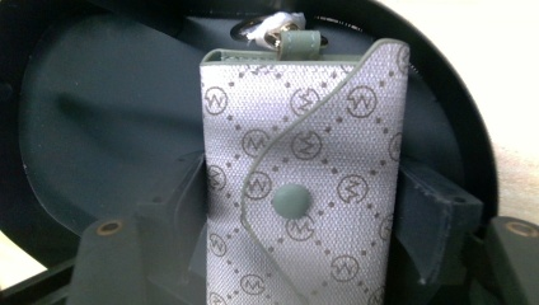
in this photo, which way does the grey monogram-patterned key pouch have to slide to end up at the black oval tray seen at <94, 115>: right or left? Left.
Compared with the green snap button, which side is the black oval tray seen at <94, 115> on in the image, left or right? Left.
Compared with the grey monogram-patterned key pouch, is the black oval tray seen at <94, 115> closer to the camera or farther from it? Farther.
Say whether the black oval tray seen at <94, 115> appears up or down from the green snap button in the image. Up.
If you start at the grey monogram-patterned key pouch and move toward the green snap button in the picture, do you go down or up? Down.
Relative to where the black oval tray seen at <94, 115> is, is the green snap button closer to the lens or farther from it? Closer.
If the fingers spread to 2.5 cm, is the green snap button too wide for them? No.
